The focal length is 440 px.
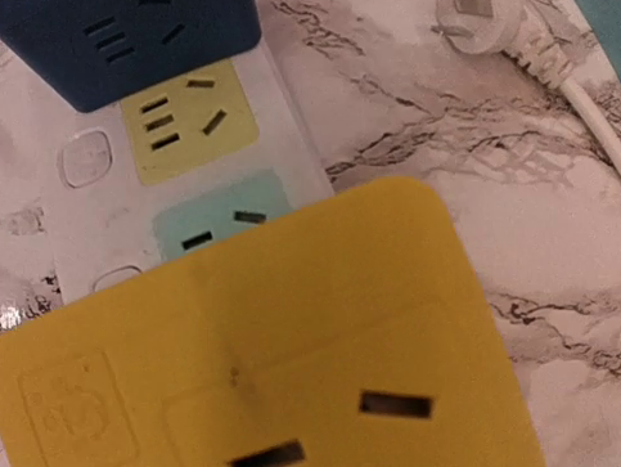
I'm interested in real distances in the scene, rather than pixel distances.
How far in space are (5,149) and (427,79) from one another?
0.543 feet

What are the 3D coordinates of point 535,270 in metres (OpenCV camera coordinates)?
(0.073, 0.012, 0.131)

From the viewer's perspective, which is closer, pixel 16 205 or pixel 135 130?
pixel 135 130

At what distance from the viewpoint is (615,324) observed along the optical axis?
126mm

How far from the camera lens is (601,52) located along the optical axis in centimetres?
15.1

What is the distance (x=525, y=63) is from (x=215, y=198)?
0.392ft

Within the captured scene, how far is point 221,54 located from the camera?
0.114m

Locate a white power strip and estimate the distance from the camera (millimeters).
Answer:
[94,216], 109 millimeters

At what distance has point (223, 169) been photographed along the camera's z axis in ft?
0.362

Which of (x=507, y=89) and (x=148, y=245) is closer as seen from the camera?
(x=148, y=245)

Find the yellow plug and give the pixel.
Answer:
(286, 378)

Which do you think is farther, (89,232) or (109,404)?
(89,232)

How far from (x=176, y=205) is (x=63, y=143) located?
44 millimetres

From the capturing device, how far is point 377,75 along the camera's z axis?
14.8cm

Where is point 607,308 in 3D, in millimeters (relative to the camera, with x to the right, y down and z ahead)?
(102, 25, 127)

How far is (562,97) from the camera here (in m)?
0.145

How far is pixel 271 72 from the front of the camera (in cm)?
11.7

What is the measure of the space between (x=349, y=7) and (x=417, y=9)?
0.027 meters

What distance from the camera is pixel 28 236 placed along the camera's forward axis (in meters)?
0.139
